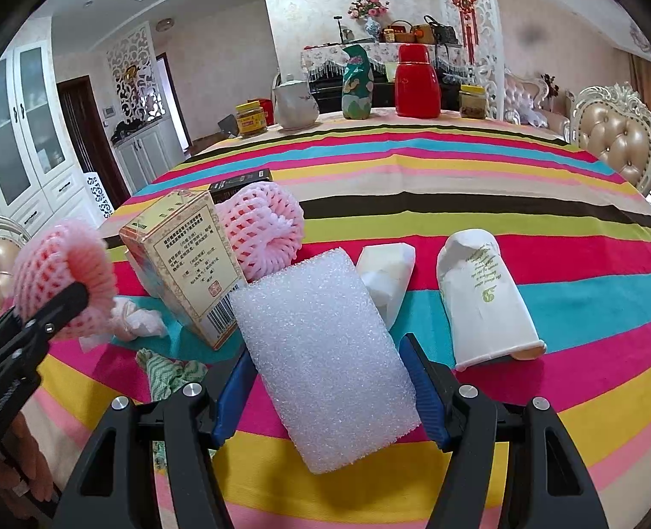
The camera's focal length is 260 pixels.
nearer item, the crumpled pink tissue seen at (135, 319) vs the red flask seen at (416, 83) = the crumpled pink tissue
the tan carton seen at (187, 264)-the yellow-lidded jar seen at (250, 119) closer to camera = the tan carton
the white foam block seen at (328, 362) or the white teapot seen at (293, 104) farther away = the white teapot
